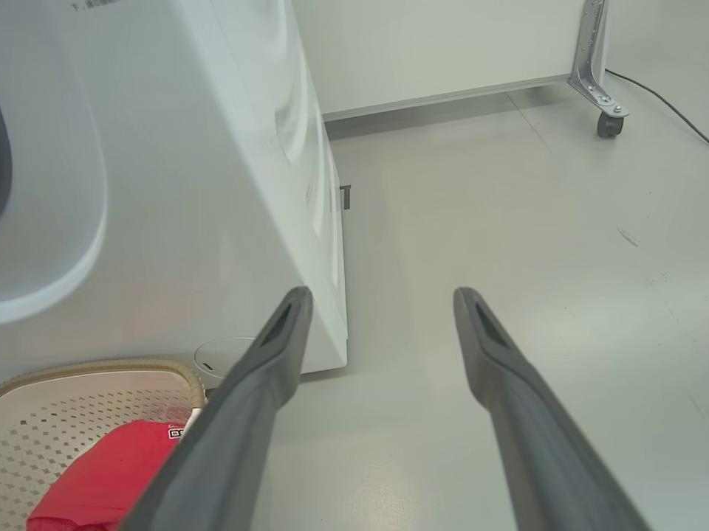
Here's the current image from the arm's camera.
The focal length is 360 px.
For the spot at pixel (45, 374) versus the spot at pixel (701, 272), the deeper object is the spot at pixel (701, 272).
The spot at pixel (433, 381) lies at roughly 17 inches from the camera.
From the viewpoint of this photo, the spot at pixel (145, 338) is 14 inches away.
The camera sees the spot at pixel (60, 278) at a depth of 12 inches.
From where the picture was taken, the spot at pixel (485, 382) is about 3 inches away.
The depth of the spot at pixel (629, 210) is 22 inches.
